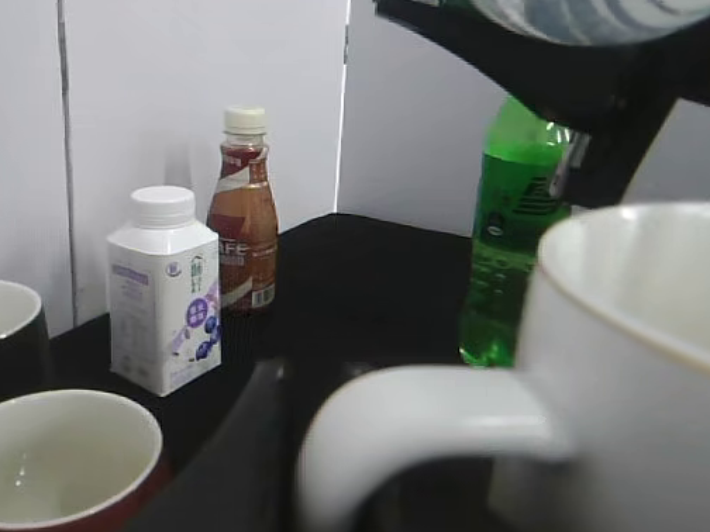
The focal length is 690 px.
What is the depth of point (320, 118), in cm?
86.1
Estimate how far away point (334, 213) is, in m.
0.915
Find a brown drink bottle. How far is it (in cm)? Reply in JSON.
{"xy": [243, 230], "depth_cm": 56.7}
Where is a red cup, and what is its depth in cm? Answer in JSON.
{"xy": [45, 476], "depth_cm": 29.3}
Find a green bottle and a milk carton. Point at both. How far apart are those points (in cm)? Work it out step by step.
Green bottle: pixel (510, 237), depth ≈ 44.6 cm
Milk carton: pixel (165, 286), depth ≈ 44.3 cm
Difference across the image ≈ 22.4 cm
Depth difference = 44.6 - 44.3 = 0.3 cm
Straight-line distance = √(difference across the image² + depth difference²) = √(22.4² + 0.3²) = 22.4 cm
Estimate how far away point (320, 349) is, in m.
0.540
